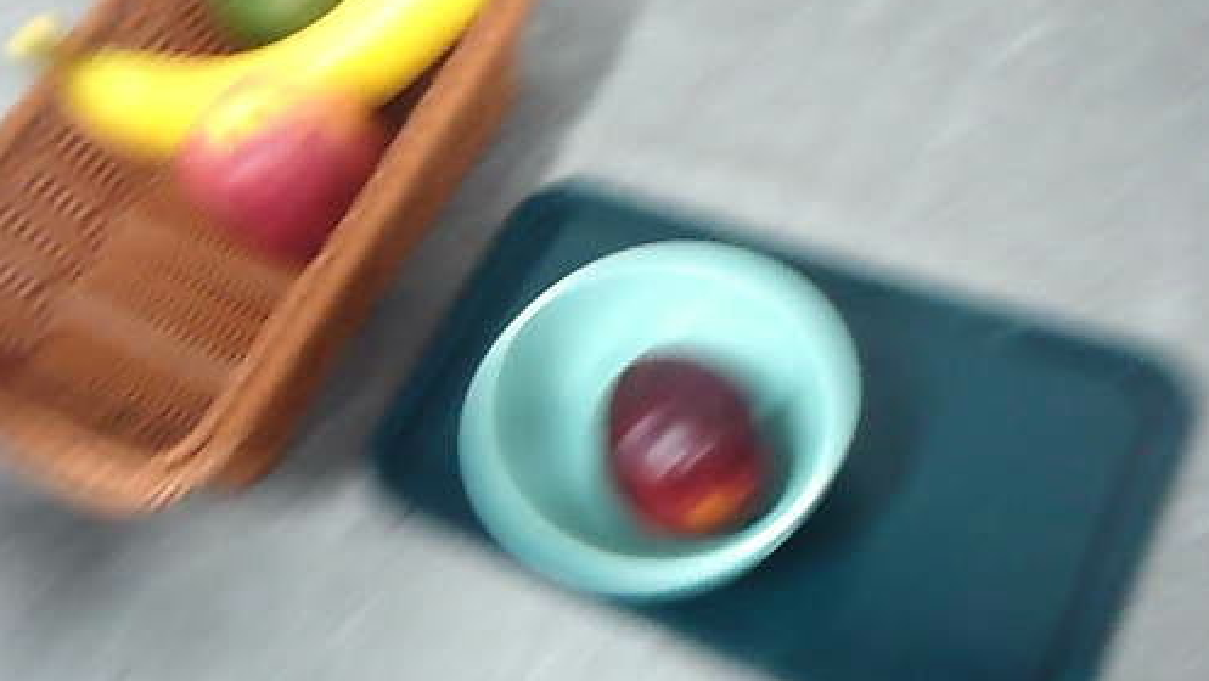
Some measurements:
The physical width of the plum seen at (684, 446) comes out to 5 cm.
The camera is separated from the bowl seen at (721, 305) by 38 cm.
